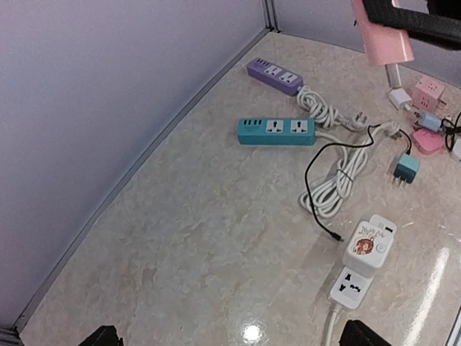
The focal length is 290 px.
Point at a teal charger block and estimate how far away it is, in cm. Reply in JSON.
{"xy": [255, 131], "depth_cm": 58.3}
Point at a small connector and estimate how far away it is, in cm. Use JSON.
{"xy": [407, 168], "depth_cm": 46.4}
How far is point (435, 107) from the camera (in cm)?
51.9
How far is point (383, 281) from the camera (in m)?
0.41
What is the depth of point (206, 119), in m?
0.68
